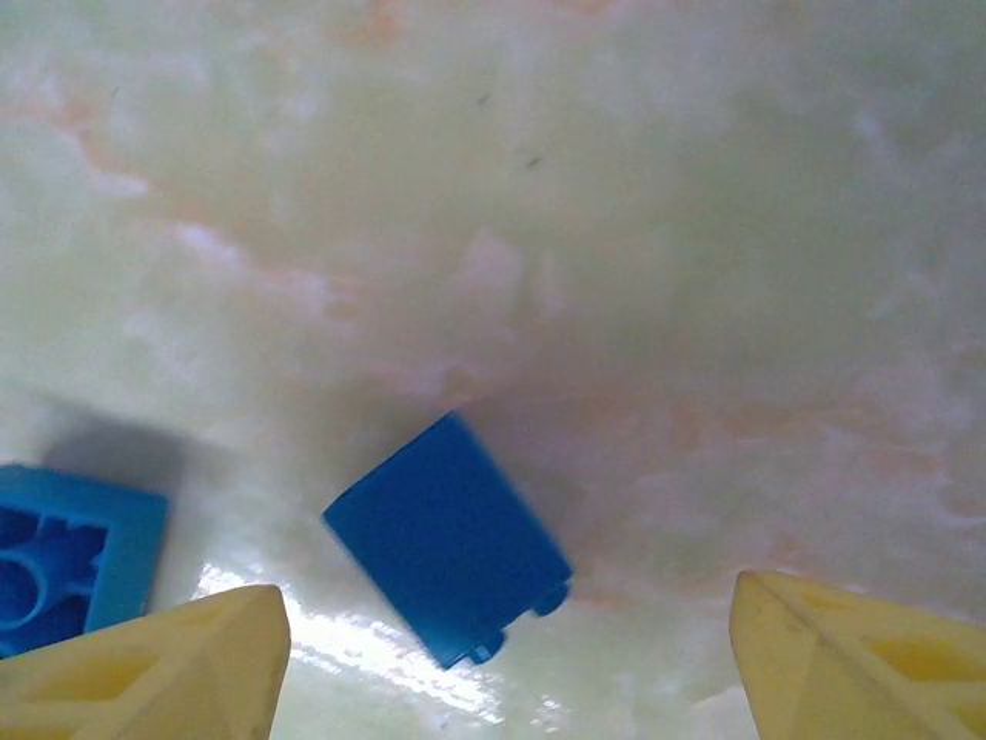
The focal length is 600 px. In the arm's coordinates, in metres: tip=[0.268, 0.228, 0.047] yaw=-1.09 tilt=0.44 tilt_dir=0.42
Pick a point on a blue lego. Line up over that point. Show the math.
Blue lego: pixel (436, 524)
Where the gripper would land: (505, 563)
Gap right in the image ~ -0.012 m
Gap up in the image ~ 0.009 m
Image right, in the arm's axes = (cos(yaw), sin(yaw)) = (cos(-1.09), sin(-1.09)) = (0.462, -0.887)
Image up, in the arm's axes = (-sin(yaw), cos(yaw)) = (0.887, 0.462)
Move = gap right * image right + gap up * image up = -0.012 * (0.462, -0.887) + 0.009 * (0.887, 0.462) = (0.002, 0.015) m
New position = tip + move = (0.268, 0.228) + (0.002, 0.015) = (0.270, 0.243) m
Length of the move = sqrt(0.002**2 + 0.015**2) = 0.015 m
Lined up to begin with (within 0.02 m)? 0.015 < 0.02, so yes
